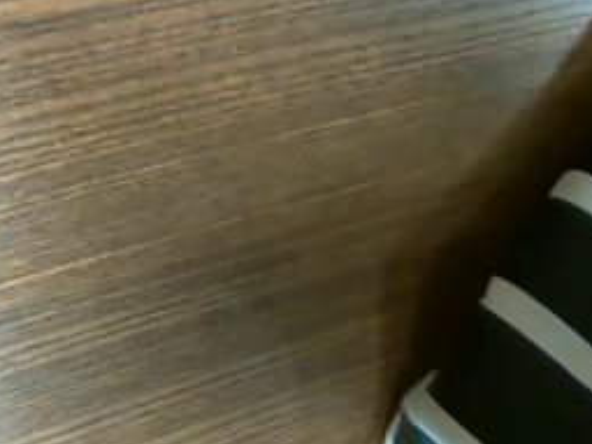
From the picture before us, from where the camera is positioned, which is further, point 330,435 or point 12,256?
point 330,435

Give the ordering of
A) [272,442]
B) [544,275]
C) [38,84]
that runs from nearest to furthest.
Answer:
[38,84] < [544,275] < [272,442]

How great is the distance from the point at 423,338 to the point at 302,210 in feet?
0.162

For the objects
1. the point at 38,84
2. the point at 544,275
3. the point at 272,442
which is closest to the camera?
the point at 38,84

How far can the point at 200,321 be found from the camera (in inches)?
6.21

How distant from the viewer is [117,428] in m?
0.160

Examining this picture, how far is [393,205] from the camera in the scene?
0.164 meters

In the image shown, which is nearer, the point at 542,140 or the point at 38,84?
the point at 38,84

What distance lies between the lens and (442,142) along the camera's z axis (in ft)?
0.534

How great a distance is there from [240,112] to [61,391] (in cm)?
6.6

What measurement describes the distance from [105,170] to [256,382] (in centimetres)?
6.0

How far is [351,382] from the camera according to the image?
0.179 meters

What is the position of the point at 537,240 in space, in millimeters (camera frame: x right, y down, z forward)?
(53, 4, 163)

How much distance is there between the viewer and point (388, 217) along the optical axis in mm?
165

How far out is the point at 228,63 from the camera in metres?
0.139

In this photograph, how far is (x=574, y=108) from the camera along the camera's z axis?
172 millimetres

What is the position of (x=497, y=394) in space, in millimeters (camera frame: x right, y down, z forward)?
(41, 35, 151)

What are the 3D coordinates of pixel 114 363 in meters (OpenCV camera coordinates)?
(-0.037, 0.029, 0.154)

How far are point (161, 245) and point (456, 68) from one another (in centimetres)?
7.0

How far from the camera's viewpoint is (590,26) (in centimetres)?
16.5

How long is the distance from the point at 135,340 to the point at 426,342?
0.071 metres

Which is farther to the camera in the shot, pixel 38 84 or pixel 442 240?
pixel 442 240

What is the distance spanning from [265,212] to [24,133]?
48 millimetres
